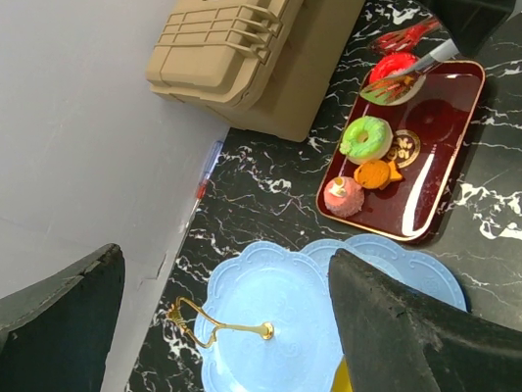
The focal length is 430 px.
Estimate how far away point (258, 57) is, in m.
0.541
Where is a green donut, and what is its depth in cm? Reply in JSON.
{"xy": [367, 136], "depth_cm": 59.1}
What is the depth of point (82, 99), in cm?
68.3
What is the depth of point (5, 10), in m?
0.597
